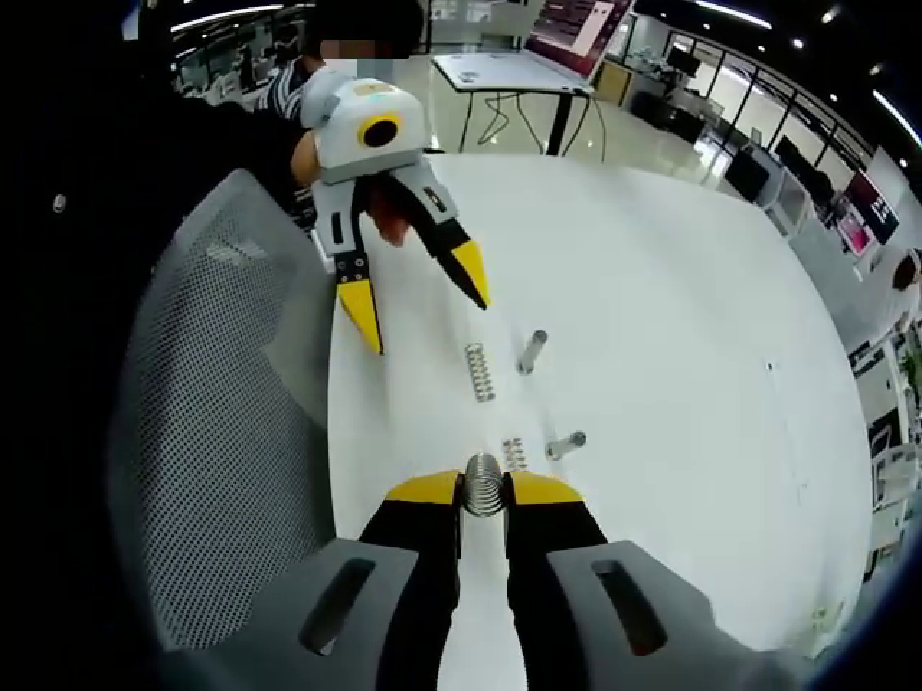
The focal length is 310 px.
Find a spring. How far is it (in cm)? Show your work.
Pixel: (479, 367)
Endpoints: (472, 344), (486, 400)
Size in pixels = √((486 − 472)² + (400 − 344)²) = 58 px
True size ≈ 5.5 cm
Distance = focal length × true size / size in pixels = 310 × 5.5 / 58 = 29.4 cm
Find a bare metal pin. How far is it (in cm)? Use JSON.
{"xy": [526, 363], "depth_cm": 26.6}
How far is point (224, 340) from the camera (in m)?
0.19
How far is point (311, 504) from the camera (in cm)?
22.4
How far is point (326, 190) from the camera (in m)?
0.18
